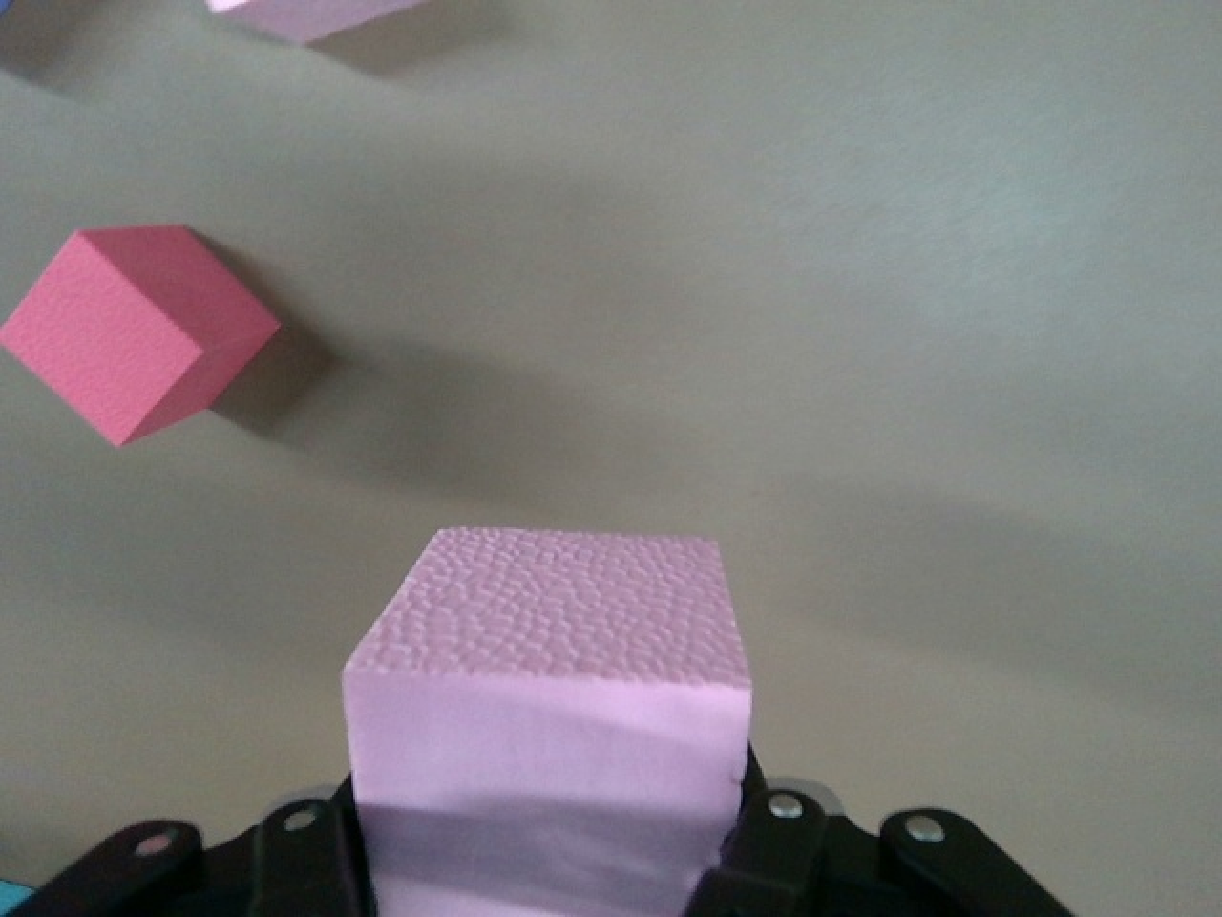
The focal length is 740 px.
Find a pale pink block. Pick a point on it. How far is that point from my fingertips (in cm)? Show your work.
Where the fingertips would meet: pixel (567, 730), depth ≈ 16.4 cm
Pale pink block: pixel (548, 686), depth ≈ 10.3 cm
Ahead = object depth - fingertip depth = 10.3 - 16.4 = -6.1 cm
Right of the fingertips ≈ 0.2 cm
Down from the fingertips ≈ -2.8 cm
Total distance = √(ahead² + right² + down²) = √((-6.1)² + 0.2² + (-2.8)²) = 6.7 cm
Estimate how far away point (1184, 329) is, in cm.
29.5
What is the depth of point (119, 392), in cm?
28.1
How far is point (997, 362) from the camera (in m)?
0.307
